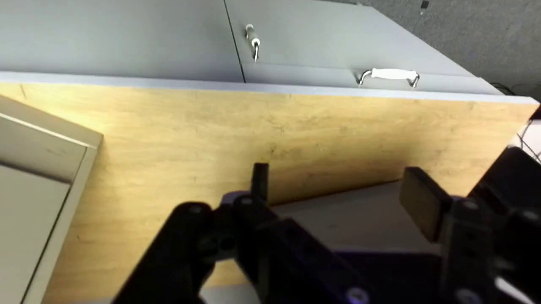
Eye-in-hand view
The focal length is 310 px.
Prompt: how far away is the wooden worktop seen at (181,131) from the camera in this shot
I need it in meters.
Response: 0.518 metres

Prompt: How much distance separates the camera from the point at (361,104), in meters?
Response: 0.566 metres

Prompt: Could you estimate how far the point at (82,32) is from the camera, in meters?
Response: 0.603 metres

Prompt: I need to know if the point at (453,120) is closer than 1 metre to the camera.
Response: yes

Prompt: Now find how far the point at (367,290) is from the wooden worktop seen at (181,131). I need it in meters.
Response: 0.485 metres

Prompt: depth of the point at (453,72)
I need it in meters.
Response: 0.773 metres

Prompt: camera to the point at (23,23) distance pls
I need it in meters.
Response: 0.591 metres

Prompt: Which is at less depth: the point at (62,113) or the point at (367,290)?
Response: the point at (367,290)

